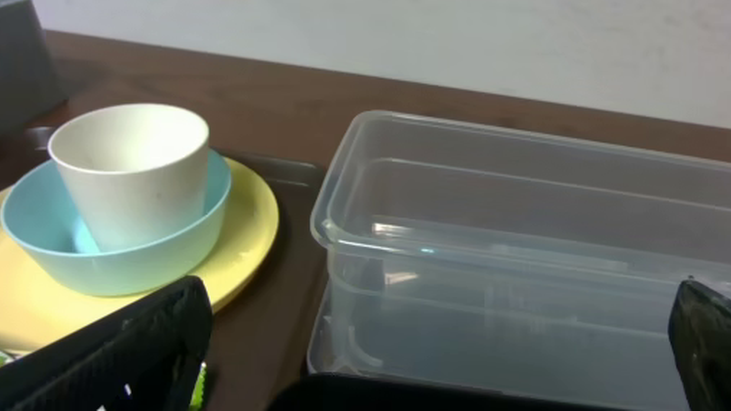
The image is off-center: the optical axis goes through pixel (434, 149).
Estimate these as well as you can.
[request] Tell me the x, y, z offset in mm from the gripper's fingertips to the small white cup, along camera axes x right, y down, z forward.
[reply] (-183, -34, 185)
